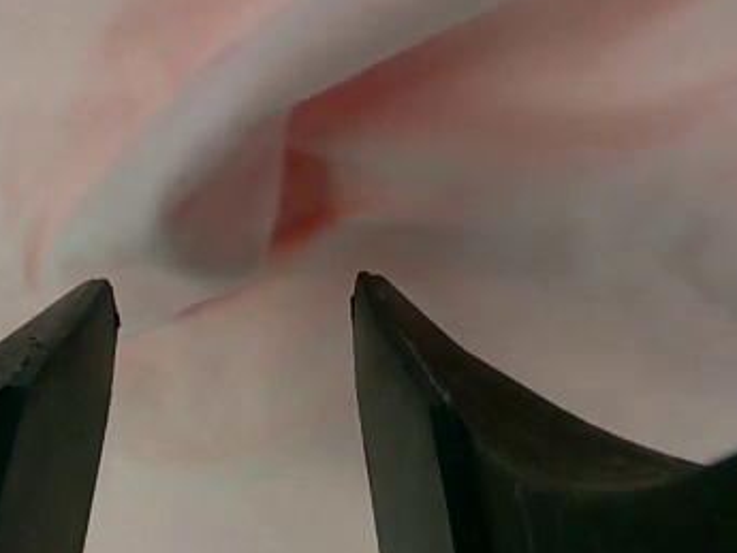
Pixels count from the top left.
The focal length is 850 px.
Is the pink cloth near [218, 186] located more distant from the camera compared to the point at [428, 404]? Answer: Yes.
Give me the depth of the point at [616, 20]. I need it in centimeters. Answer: 14.8
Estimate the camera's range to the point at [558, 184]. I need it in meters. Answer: 0.160
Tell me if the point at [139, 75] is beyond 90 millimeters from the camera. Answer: Yes.
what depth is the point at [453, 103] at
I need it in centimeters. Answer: 16.0
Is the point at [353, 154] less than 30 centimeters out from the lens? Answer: Yes.
